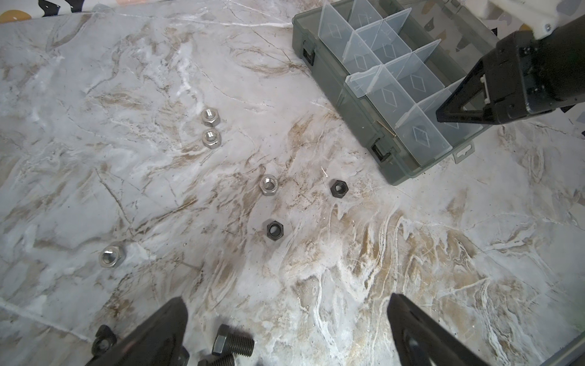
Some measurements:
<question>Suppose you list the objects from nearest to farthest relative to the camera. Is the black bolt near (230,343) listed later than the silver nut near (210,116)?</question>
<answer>no</answer>
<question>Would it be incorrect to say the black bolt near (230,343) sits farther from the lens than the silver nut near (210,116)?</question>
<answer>yes</answer>
